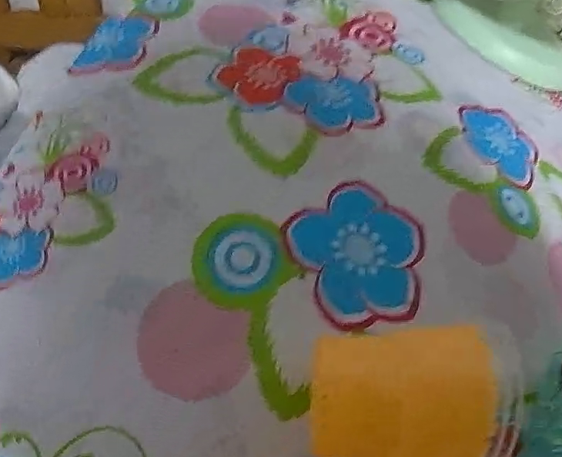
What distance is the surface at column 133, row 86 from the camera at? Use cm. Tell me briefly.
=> I'd say 30.6 cm.
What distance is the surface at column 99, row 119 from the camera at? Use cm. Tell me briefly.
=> I'd say 28.5 cm.
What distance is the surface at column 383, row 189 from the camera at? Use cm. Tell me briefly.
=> I'd say 29.6 cm.
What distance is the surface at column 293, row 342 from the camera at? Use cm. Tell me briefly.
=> I'd say 23.2 cm.
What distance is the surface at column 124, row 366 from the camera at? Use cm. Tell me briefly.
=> I'd say 20.8 cm.
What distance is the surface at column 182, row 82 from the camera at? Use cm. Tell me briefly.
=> I'd say 31.5 cm.
